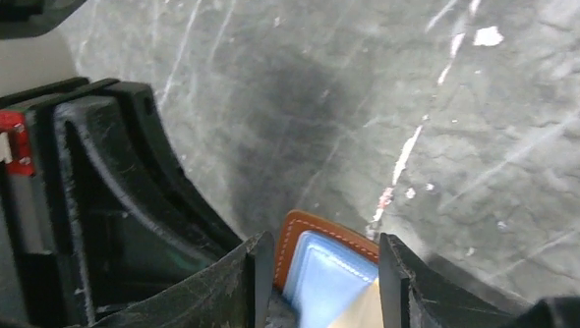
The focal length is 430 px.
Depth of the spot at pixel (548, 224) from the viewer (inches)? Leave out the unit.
4.7

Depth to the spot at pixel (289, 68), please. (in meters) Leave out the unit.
0.203

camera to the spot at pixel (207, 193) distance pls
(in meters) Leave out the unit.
0.270

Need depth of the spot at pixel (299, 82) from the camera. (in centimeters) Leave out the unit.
19.8

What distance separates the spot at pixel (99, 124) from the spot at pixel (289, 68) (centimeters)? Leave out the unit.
8.9

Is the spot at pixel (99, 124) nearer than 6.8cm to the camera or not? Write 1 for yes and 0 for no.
0

